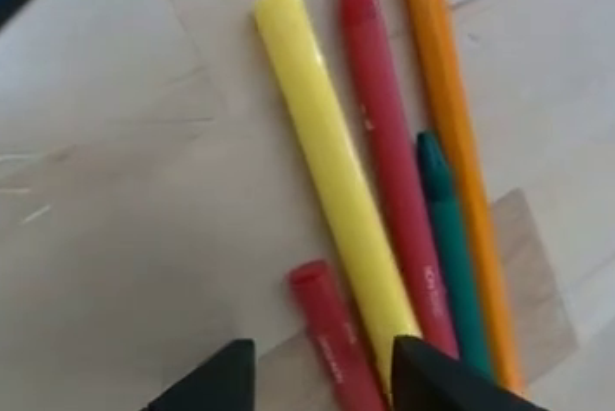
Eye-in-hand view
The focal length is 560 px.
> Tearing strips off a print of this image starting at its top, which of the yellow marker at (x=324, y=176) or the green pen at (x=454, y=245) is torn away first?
the yellow marker
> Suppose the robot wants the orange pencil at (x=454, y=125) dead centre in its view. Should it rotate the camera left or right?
right
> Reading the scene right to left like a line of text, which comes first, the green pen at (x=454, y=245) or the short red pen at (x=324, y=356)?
the green pen
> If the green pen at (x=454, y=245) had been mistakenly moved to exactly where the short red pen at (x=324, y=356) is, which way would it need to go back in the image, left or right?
right
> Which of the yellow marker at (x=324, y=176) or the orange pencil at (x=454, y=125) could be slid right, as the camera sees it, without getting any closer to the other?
the orange pencil
